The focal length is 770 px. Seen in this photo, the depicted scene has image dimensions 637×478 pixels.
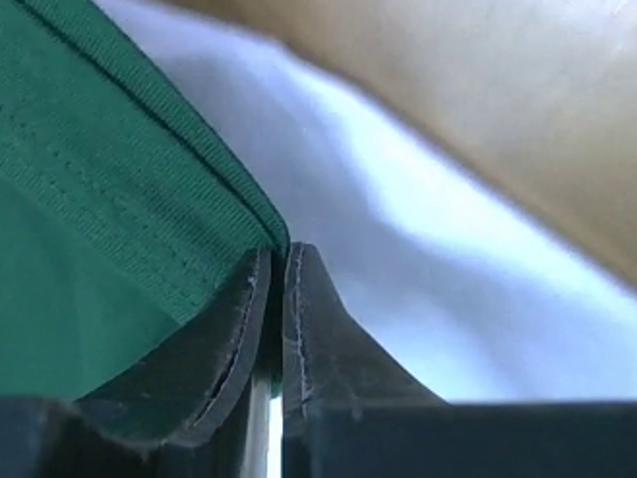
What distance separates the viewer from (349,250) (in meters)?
0.174

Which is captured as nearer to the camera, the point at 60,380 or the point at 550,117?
the point at 550,117

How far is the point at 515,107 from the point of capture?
15.2 cm

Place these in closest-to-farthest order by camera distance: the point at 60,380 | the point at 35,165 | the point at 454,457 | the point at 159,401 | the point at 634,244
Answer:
1. the point at 454,457
2. the point at 159,401
3. the point at 634,244
4. the point at 35,165
5. the point at 60,380

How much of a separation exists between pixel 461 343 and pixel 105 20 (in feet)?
0.334

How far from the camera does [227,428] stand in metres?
0.078

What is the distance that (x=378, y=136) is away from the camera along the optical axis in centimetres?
16.5

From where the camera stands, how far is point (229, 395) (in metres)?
0.082

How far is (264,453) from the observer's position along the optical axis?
11.9cm

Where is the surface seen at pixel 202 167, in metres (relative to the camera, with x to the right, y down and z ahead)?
(-0.023, -0.014, 0.153)

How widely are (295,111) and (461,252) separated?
0.159ft

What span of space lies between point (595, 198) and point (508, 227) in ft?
0.058

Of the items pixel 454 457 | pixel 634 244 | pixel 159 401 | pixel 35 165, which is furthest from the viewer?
pixel 35 165

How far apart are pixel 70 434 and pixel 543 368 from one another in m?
0.133

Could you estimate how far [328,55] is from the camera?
17.2cm

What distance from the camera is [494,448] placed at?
33mm

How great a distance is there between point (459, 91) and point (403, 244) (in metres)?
0.035

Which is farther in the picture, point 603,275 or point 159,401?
point 603,275

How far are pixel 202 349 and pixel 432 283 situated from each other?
3.25 inches

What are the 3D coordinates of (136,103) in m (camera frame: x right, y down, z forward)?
(-0.038, -0.028, 0.158)

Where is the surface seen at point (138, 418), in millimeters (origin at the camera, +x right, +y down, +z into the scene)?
(-16, 16, 71)

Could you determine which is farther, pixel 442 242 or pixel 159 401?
pixel 442 242

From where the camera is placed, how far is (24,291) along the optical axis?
22.2 centimetres
